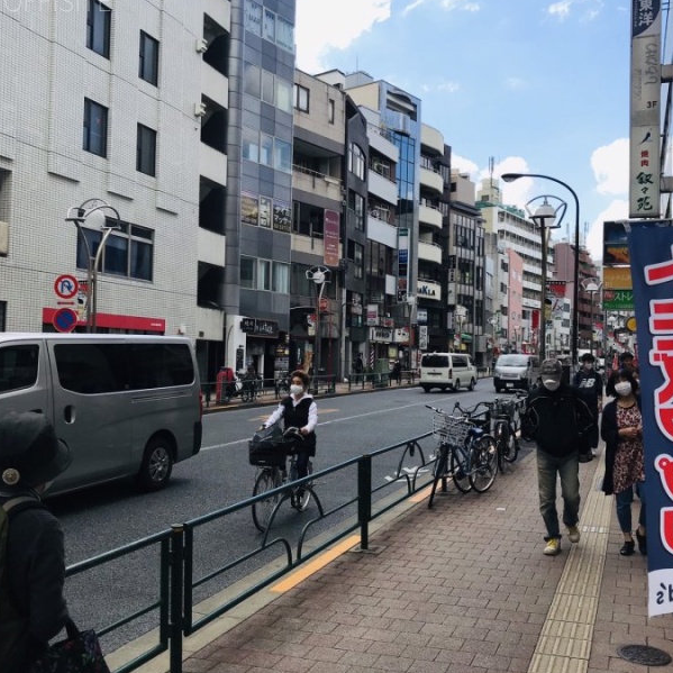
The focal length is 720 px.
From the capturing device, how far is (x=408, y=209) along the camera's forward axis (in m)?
63.2

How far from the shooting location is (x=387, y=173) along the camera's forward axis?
57083 millimetres

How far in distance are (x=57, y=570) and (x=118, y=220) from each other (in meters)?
22.6

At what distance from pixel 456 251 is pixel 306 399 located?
6999cm

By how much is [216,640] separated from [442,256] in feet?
224

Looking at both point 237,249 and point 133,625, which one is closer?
point 133,625

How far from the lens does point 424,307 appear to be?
70.8 m

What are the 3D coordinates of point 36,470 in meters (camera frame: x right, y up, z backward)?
(-1.01, -0.45, -2.45)

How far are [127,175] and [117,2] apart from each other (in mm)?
5976

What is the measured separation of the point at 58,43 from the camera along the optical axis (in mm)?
22847

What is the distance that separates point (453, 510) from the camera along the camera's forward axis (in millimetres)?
8833

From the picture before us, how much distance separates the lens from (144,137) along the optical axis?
2748 cm

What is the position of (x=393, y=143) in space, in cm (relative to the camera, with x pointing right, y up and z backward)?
(468, 1579, -5907)

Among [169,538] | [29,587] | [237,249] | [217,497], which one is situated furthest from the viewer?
[237,249]

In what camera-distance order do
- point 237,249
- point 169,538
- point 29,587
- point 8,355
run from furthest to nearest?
point 237,249 > point 8,355 > point 169,538 > point 29,587

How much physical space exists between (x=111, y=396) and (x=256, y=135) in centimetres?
2936

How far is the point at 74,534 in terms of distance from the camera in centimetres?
763

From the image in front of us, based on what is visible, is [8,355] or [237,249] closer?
[8,355]

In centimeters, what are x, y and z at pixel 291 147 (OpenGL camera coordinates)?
(-244, 1026, -3935)

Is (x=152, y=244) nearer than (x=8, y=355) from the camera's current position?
No

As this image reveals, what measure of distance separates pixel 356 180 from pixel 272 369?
1595cm

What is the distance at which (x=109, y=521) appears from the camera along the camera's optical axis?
8247mm

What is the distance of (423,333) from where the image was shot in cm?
5564
